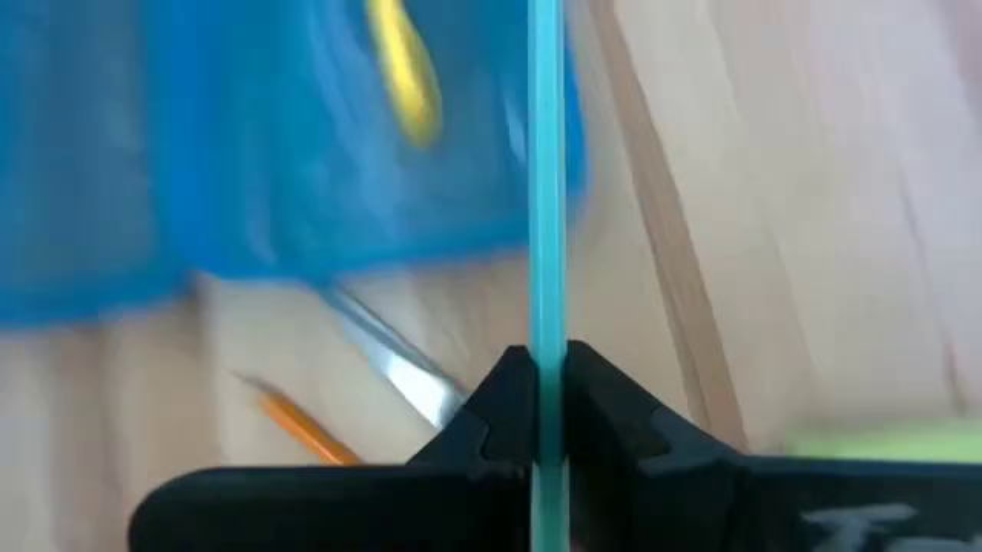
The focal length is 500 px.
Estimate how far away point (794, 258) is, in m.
0.184
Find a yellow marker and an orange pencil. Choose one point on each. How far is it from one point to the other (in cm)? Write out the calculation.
Yellow marker: at (407, 66), depth ≈ 20.8 cm
Orange pencil: at (292, 419), depth ≈ 20.0 cm
Difference in the image plane ≈ 15.3 cm
Depth difference = 20.8 − 20.0 = 0.8 cm
Distance = √(difference in the image plane² + depth difference²) = √(15.3² + 0.8²) = 15.3 cm
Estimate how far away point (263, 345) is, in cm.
20.8
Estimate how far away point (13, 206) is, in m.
0.233
